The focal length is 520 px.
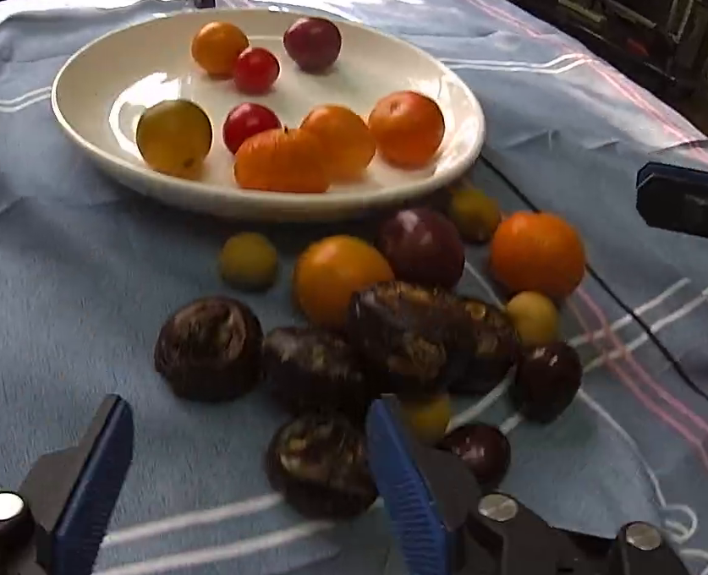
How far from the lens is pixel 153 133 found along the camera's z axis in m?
0.224

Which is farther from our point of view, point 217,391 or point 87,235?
point 87,235

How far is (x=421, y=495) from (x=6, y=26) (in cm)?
52.8

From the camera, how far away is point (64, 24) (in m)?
0.400

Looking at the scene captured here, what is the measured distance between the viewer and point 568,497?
0.543ft

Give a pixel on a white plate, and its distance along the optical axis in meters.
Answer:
(85,95), 0.264 meters

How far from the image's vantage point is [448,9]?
58.6 cm

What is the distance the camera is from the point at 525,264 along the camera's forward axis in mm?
215

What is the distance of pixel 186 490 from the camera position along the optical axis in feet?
0.489

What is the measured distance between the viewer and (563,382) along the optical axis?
0.597 feet

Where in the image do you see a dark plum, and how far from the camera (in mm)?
(421, 248), 206 mm

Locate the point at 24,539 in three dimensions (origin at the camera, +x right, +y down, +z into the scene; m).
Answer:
(-0.048, 0.039, 0.060)

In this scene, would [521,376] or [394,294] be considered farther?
[521,376]

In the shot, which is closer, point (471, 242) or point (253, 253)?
point (253, 253)

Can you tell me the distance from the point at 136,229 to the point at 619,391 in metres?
0.232

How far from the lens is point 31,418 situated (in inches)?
5.90

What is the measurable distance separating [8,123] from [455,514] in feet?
1.086

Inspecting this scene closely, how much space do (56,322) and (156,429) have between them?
63 millimetres

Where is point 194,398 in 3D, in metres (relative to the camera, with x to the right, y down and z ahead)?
(-0.054, 0.039, 0.169)
